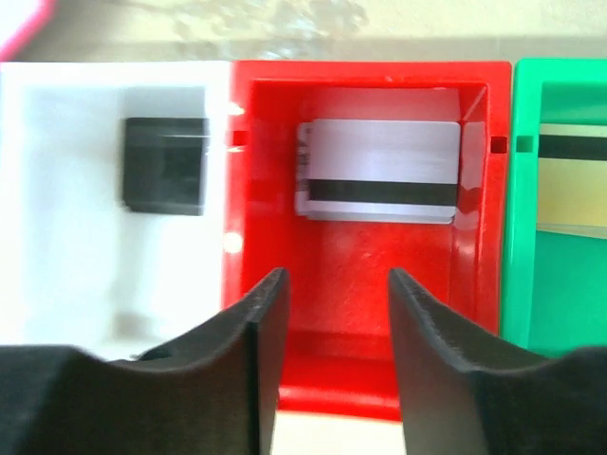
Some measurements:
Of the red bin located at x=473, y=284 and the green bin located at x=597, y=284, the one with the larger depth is the green bin.
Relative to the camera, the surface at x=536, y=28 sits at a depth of 23.1 cm.
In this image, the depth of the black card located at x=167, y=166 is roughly 26.8 cm.
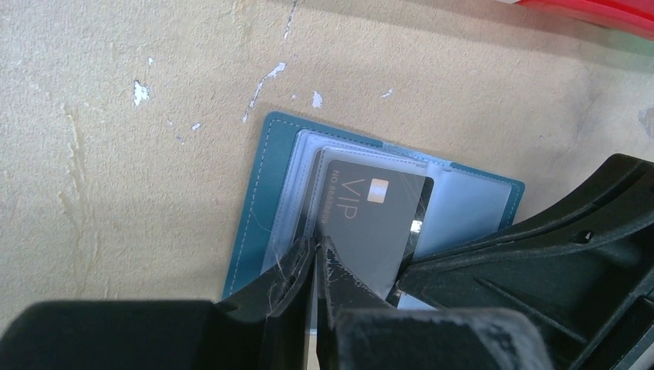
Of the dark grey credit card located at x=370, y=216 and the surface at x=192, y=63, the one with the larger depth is the dark grey credit card located at x=370, y=216.
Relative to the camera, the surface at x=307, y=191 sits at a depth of 15.1 cm.
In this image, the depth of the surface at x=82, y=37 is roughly 11.5 cm.
